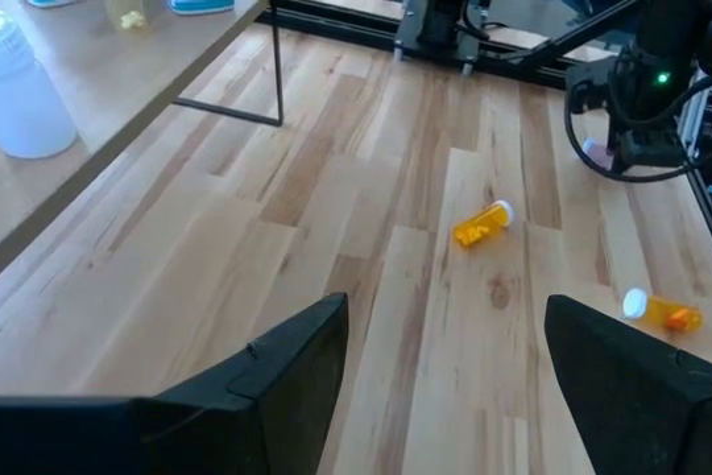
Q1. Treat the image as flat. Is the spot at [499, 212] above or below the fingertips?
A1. The spot at [499, 212] appears above the fingertips in the image.

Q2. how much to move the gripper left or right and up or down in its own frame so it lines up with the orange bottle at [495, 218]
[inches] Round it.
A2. To center the orange bottle at [495, 218] on the tool axis, the gripper moves 3 in to the right and 3 in down.

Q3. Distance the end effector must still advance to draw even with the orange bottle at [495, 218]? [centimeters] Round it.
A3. Approx. 32 cm.

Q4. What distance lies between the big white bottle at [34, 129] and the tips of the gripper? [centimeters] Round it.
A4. The big white bottle at [34, 129] is 23 cm away.

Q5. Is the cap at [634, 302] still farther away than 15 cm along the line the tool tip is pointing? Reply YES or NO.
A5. YES

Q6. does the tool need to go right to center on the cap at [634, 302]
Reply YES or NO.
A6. YES

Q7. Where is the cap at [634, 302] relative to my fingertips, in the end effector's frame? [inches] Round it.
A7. Measured from the fingertips in the gripper's own frame, the cap at [634, 302] lies 7 in to the right, 5 in down and 10 in forward.

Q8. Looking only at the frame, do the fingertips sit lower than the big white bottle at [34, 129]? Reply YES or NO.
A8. YES.

